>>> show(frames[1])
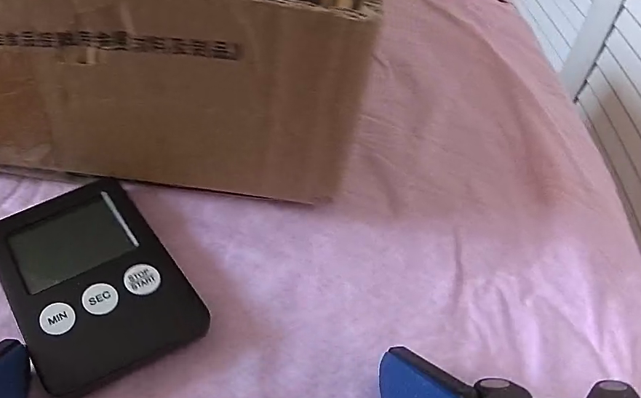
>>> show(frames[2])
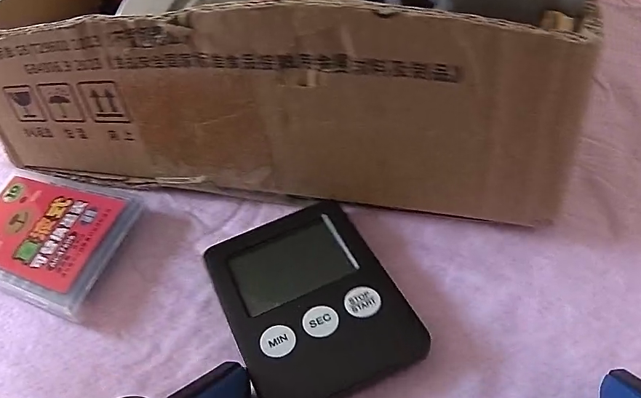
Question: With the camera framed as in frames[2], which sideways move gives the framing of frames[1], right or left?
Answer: right

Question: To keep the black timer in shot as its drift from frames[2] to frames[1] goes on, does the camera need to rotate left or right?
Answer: left

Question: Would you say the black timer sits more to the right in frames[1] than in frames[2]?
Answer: no

